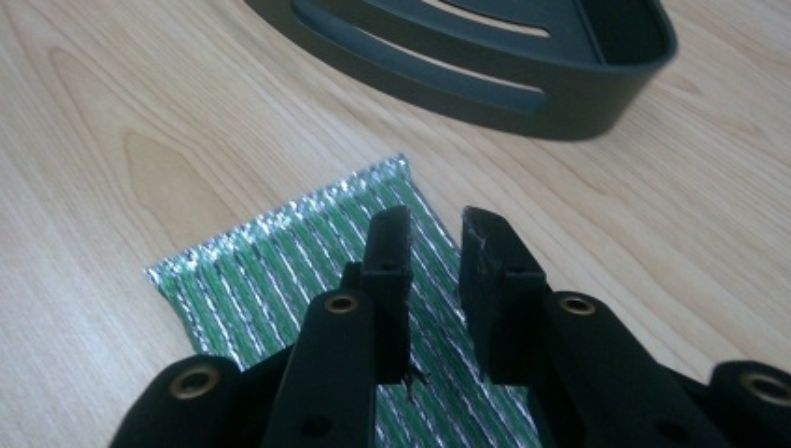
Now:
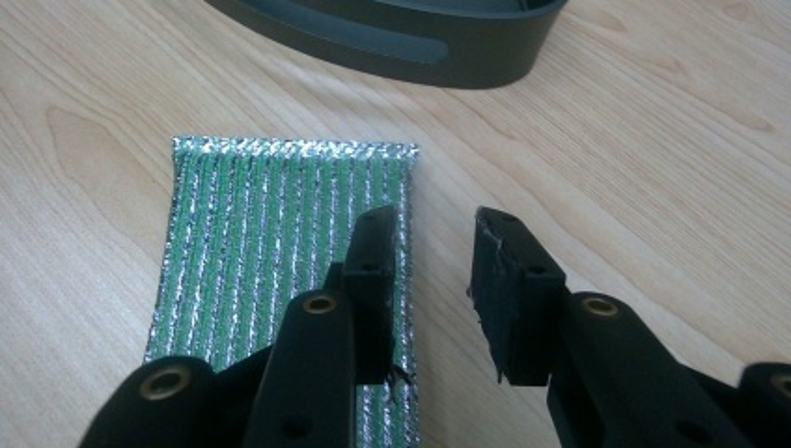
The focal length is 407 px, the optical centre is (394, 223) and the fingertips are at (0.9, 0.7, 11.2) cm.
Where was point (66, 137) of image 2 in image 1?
[142, 163]
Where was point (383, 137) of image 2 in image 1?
[472, 183]
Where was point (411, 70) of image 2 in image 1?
[501, 117]
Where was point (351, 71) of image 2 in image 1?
[437, 116]
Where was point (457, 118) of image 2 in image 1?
[547, 169]
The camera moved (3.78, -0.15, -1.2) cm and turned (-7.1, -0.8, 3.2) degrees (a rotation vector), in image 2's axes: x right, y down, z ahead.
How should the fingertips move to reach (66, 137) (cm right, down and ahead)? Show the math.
Match in image 1: (142, 163)
Lens distortion: small
Corrected for the turn = (142, 163) rotated by (7.1, 0.8, -3.2) degrees = (139, 125)
Shift in x = 139 - 66 = 73 px
Pixels from centre = 139 - 394 = -255 px
Depth = (focal length × move right - pixels from centre × move ahead) / shift = (407 × 3.78 - (-255) × (-1.2)) / 73 = (1538.46 - 306) / 73 = 1232.46 / 73 = 16.9 cm
Right of the camera ≈ -13.8 cm
Down from the camera ≈ -3.6 cm
Offset = (right, down, depth) - fingertips = (-13.8, -3.6, 16.9) - (0.9, 0.7, 11.2) = (-14.7, -4.3, 5.7) cm
Is that point where the fingertips would close? no
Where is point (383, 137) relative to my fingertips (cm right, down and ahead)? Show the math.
Match in image 1: (472, 183)
Lens distortion: small
Corrected for the turn = (472, 183) rotated by (7.1, 0.8, -3.2) degrees = (476, 126)
Shift in x = 476 - 383 = 93 px
Pixels from centre = 476 - 394 = 82 px
Depth = (focal length × move right - pixels from centre × move ahead) / shift = (407 × 3.78 - 82 × (-1.2)) / 93 = (1538.46 - (-98.4)) / 93 = 1636.86 / 93 = 17.6 cm
Right of the camera = (x - centre x) × depth / focal length = (383 - 394) × 17.6 / 407 = -0.5 cm
Down from the camera = (y - centre y) × depth / focal length = (137 - 223) × 17.6 / 407 = -3.7 cm
Offset = (right, down, depth) - fingertips = (-0.5, -3.7, 17.6) - (0.9, 0.7, 11.2) = (-1.4, -4.4, 6.4) cm
Is that point where the fingertips would close? no
